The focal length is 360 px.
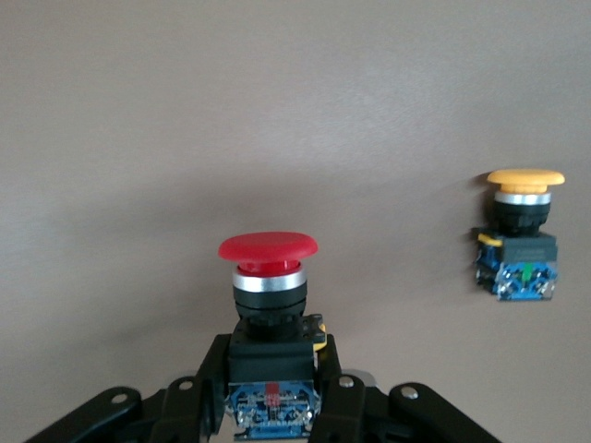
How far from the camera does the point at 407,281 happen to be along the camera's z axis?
237 millimetres

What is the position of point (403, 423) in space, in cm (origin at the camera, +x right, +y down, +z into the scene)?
(3.0, 5.8, 10.2)

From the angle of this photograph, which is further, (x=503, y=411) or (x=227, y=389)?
(x=503, y=411)

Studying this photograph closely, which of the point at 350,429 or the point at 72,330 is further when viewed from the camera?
the point at 72,330

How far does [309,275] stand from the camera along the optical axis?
23.6 cm

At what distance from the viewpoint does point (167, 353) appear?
0.802 feet

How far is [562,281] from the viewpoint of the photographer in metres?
0.239

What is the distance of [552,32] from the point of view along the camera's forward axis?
213 millimetres

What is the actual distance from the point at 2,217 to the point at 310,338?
0.221 m

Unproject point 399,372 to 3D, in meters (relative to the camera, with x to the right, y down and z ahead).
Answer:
(0.071, 0.104, 0.248)

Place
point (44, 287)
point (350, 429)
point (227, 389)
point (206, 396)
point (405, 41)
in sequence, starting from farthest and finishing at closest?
point (44, 287) > point (405, 41) > point (227, 389) > point (206, 396) > point (350, 429)

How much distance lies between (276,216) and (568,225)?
19.2 cm

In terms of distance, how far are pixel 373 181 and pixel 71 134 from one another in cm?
19.1

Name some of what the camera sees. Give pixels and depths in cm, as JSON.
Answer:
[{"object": "orange-capped button", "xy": [519, 235], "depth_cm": 20.8}, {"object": "red cap", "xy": [268, 248], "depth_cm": 13.5}]

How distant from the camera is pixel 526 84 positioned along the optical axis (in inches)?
8.57

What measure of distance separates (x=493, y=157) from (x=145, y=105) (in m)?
0.219

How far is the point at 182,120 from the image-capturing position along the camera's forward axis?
0.219 meters

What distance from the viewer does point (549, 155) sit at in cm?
22.5
